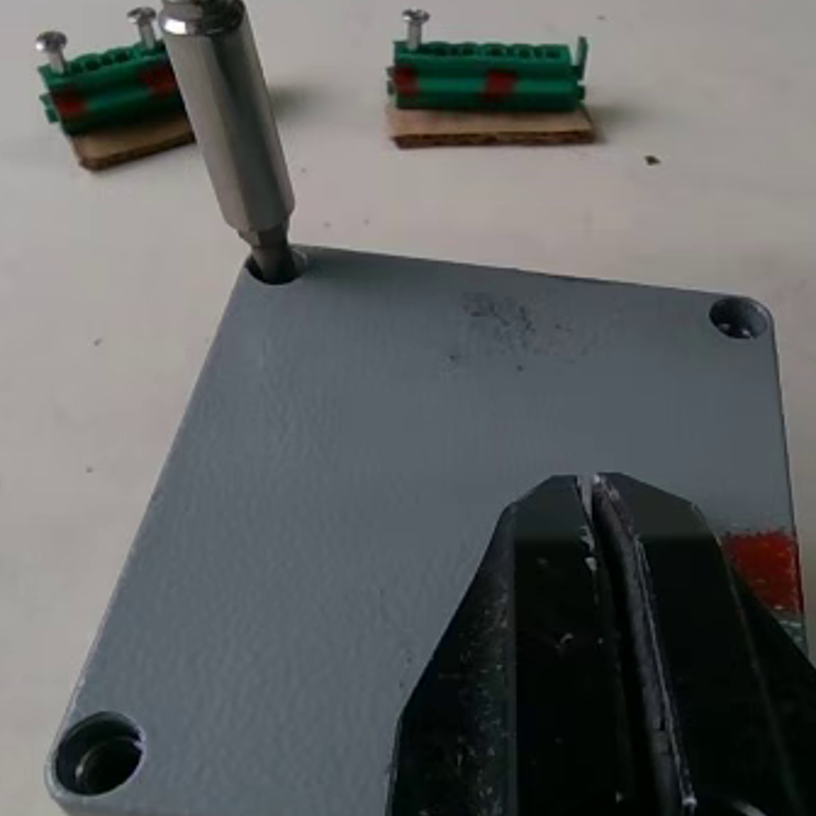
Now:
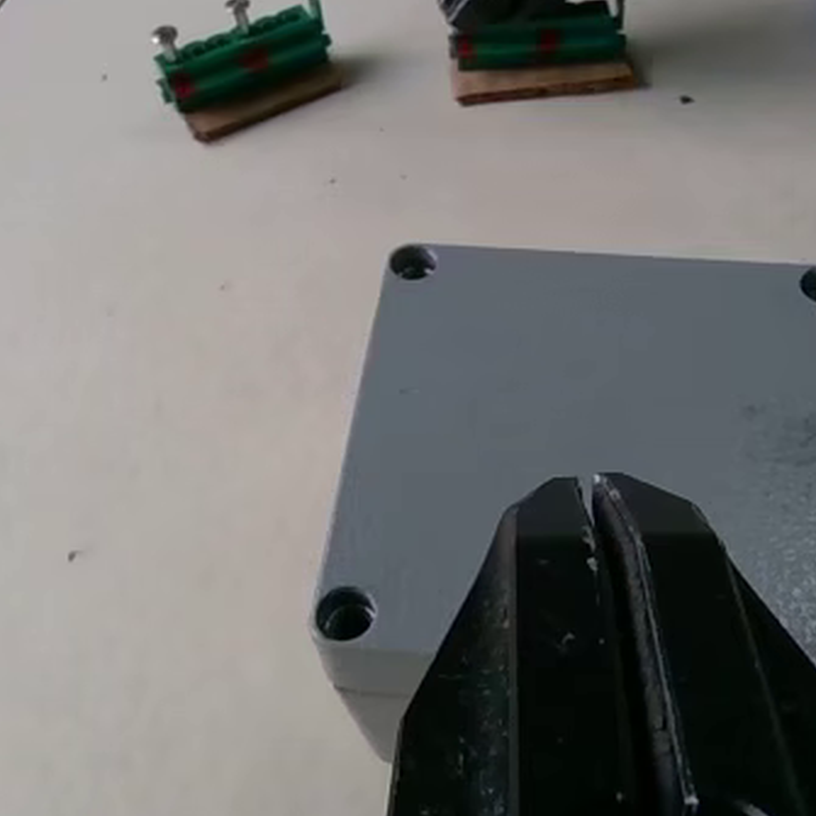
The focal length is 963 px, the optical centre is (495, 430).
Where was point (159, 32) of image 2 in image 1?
[45, 38]
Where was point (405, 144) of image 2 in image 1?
[329, 188]
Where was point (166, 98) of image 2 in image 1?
[51, 117]
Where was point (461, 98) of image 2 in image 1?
[398, 139]
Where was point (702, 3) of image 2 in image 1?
[670, 57]
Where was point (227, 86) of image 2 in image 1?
[124, 108]
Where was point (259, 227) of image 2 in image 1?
[146, 273]
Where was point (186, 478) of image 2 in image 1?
[19, 582]
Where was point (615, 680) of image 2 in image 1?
on the gripper
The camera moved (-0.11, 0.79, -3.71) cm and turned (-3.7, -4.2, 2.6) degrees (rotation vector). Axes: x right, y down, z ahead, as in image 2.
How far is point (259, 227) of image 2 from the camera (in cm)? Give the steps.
In image 1: (146, 273)
Lens distortion: small
Corrected for the turn = (146, 273) rotated by (3.7, 4.2, -2.6) degrees = (212, 227)
Parallax in x = 212 - 259 = -47 px
Pixels from centre = 212 - 495 = -283 px
Depth = (focal length * move right - pixels from centre * move ahead) / parallax = (963 * (-0.11) - (-283) * (-3.71)) / (-47) = (-105.93 - 1049.93) / (-47) = -1155.86 / (-47) = 24.6 cm
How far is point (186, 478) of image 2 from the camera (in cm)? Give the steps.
In image 1: (19, 582)
Lens distortion: small
Corrected for the turn = (19, 582) rotated by (3.7, 4.2, -2.6) degrees = (113, 534)
Parallax in x = 113 - 186 = -73 px
Pixels from centre = 113 - 495 = -382 px
Depth = (focal length * move right - pixels from centre * move ahead) / parallax = (963 * (-0.11) - (-382) * (-3.71)) / (-73) = (-105.93 - 1417.22) / (-73) = -1523.15 / (-73) = 20.9 cm
